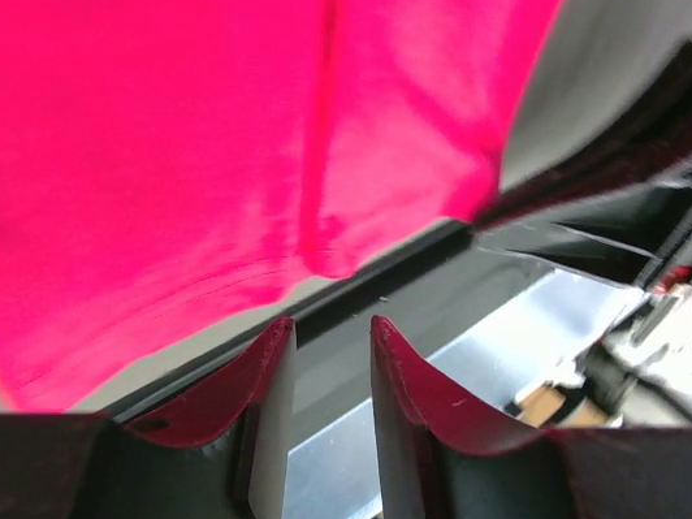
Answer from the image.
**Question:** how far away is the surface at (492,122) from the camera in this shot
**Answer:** 23.8 centimeters, roughly.

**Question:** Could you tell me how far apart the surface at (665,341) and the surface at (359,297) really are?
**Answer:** Looks like 130.2 centimeters.

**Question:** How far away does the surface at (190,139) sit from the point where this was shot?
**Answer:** The surface at (190,139) sits about 14.6 centimeters away.

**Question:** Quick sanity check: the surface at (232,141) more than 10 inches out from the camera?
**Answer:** nope

